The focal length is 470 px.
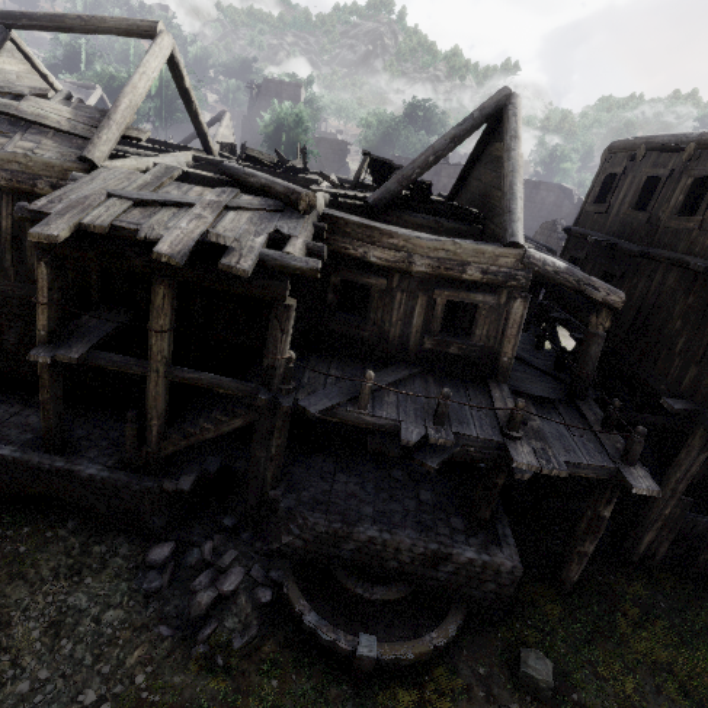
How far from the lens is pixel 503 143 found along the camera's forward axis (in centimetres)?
1198

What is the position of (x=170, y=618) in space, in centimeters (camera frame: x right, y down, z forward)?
(-356, 512, 846)

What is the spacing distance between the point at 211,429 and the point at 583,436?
25.8 feet

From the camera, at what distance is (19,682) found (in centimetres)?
716

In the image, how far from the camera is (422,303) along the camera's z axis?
10679mm

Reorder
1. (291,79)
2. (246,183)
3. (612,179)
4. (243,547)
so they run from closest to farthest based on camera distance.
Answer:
1. (243,547)
2. (246,183)
3. (612,179)
4. (291,79)

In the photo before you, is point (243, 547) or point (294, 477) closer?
point (243, 547)

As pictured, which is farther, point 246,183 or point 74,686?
point 246,183

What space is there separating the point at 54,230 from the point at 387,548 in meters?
8.30

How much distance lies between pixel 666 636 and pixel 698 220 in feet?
31.4

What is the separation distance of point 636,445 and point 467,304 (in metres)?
5.90

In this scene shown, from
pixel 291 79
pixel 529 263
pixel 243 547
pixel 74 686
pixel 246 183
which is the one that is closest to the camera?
pixel 74 686

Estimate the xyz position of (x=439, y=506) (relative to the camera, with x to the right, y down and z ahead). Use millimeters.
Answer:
(1922, 3517, 10663)

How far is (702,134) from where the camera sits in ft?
41.7

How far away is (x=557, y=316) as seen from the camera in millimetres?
16846

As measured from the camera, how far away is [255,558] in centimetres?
947

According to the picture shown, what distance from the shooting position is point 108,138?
33.1 feet

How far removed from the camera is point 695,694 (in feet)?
30.5

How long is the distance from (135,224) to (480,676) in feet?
34.3

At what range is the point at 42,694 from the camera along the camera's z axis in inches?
280

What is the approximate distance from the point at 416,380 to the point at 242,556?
17.6ft

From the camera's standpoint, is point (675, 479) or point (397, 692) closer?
point (397, 692)

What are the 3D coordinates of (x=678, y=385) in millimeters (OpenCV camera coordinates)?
(7521, 790, 11531)
